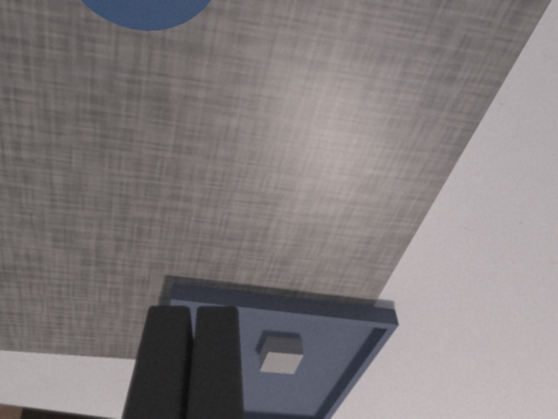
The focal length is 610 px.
hmm, the block at [281, 354]... left of my hand or right? -> Right.
Tell me the along-axis distance from the gripper's tips to the tray at [323, 336]. Use cm. Write numbers in words. -> Eighteen centimetres.
Give the lateral move that would center the gripper on the tray at [323, 336]. Use cm. Write numbers in words. -> Five centimetres right.
The gripper tips — how far from point [292, 405] in cm? Write numbers in words. -> Forty-one centimetres.
